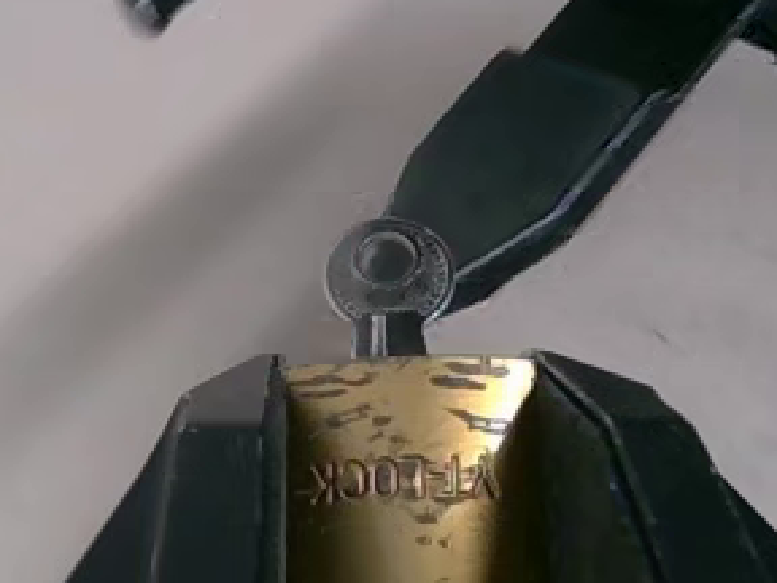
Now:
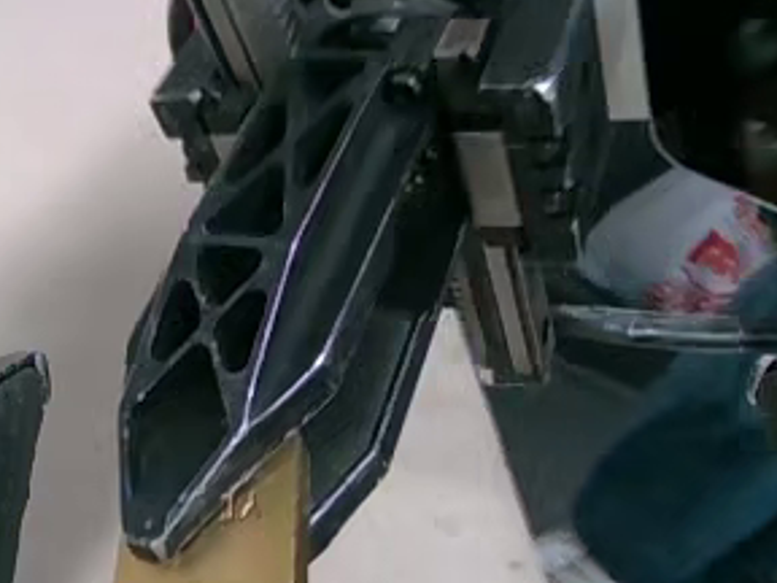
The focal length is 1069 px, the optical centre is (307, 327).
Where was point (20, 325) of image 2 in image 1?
[324, 248]
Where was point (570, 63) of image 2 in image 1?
moved
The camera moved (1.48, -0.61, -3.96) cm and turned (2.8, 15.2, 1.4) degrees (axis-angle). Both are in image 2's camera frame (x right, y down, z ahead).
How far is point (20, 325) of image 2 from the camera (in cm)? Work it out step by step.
Same point in image 1: (324, 248)
Lens distortion: small
Corrected for the turn = (324, 248) rotated by (-2.8, -15.2, -1.4) degrees = (34, 302)
Shift in y = 302 − 325 = -23 px
Pixels from centre = 302 − 327 = -25 px
Depth = (focal length × move down − pixels from centre × move ahead) / shift = (1069 × (-0.61) − (-25) × (-3.96)) / (-23) = (-652.09 − 99) / (-23) = -751.09 / (-23) = 32.7 cm
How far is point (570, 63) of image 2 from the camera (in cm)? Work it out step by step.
Same point in image 1: it moved, so can't triangulate
Depth by eye ≈ 14.2 cm
